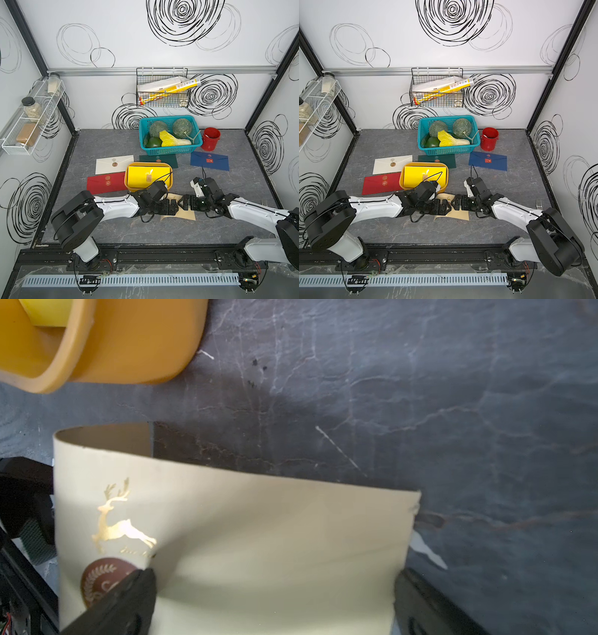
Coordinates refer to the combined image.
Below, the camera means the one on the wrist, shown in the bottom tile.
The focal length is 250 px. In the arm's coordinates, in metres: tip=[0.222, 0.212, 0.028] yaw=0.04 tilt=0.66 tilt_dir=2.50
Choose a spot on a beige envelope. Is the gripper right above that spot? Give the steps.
Beige envelope: at (252, 545)
Where the gripper would land: (276, 582)
Gap right in the picture ≈ -0.005 m
Gap up in the picture ≈ 0.015 m
Picture right, in the arm's axes = (cos(yaw), sin(yaw)) = (cos(0.04), sin(0.04)) = (0.999, 0.040)
Picture up, in the arm's axes = (-sin(yaw), cos(yaw)) = (-0.040, 0.999)
Move = gap right × picture right + gap up × picture up = -0.005 × (0.999, 0.040) + 0.015 × (-0.040, 0.999) = (-0.006, 0.015) m
Goal = tip + move = (0.222, 0.212) + (-0.006, 0.015) = (0.216, 0.227) m
Length of the move = √((-0.006)² + 0.015²) = 0.016 m
Lined up (within 0.02 m)? 0.016 < 0.02, so yes
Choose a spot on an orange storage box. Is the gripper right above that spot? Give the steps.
Orange storage box: at (140, 312)
Where the gripper would land: (276, 582)
Gap right in the picture ≈ -0.060 m
Gap up in the picture ≈ 0.100 m
Picture right, in the arm's axes = (cos(yaw), sin(yaw)) = (cos(0.04), sin(0.04)) = (0.999, 0.040)
Picture up, in the arm's axes = (-sin(yaw), cos(yaw)) = (-0.040, 0.999)
Move = gap right × picture right + gap up × picture up = -0.060 × (0.999, 0.040) + 0.100 × (-0.040, 0.999) = (-0.064, 0.098) m
Goal = tip + move = (0.222, 0.212) + (-0.064, 0.098) = (0.158, 0.310) m
Length of the move = √((-0.064)² + 0.098²) = 0.117 m
Lined up (within 0.02 m)? 0.117 ≥ 0.02, so no
